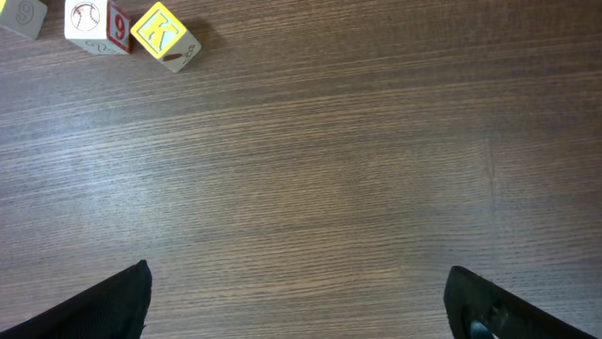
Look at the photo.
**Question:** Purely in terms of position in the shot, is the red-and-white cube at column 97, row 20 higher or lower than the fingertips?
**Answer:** higher

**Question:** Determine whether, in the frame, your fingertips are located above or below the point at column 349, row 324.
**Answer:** above

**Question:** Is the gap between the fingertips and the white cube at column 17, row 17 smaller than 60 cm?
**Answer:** yep

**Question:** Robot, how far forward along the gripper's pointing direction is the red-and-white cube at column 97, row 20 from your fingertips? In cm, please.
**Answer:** 16.4 cm

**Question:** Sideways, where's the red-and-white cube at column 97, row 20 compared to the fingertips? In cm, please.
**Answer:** left 14.2 cm

